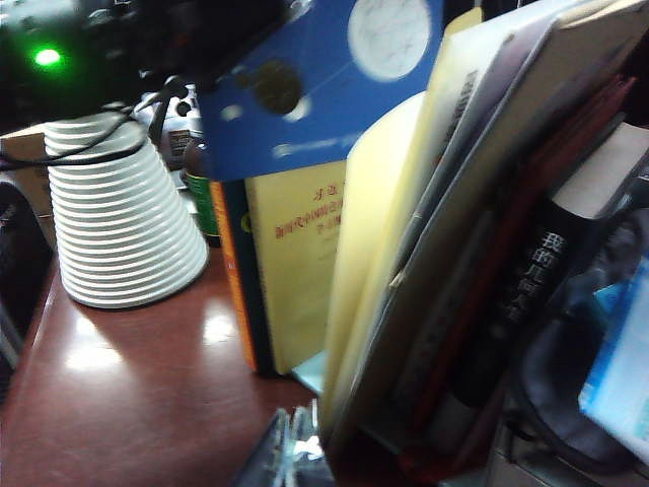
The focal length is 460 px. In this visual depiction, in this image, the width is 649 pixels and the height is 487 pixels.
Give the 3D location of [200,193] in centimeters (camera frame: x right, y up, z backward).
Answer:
(-16.4, 6.1, -58.2)

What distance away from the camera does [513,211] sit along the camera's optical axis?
0.226m

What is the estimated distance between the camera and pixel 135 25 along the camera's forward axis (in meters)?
0.215

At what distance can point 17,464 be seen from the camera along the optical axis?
37.2cm

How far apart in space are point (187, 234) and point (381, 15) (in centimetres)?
36.1

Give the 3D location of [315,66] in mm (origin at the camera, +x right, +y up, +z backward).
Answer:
(-9, 109, -287)

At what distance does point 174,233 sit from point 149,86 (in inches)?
12.49

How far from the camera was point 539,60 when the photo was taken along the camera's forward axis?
13.9 cm

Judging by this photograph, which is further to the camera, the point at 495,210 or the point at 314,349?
the point at 314,349

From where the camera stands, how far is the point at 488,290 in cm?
25.8

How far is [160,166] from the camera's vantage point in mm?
521

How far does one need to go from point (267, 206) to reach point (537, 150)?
186mm

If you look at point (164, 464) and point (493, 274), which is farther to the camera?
point (164, 464)

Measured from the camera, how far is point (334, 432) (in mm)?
336

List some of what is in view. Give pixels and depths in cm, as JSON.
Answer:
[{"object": "cone", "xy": [122, 218], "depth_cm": 48.8}, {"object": "tan book", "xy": [299, 264], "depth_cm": 38.6}]

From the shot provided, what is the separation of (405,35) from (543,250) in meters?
0.172

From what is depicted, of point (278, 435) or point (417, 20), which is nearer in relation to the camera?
point (278, 435)

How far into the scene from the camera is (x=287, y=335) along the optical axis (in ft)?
1.367
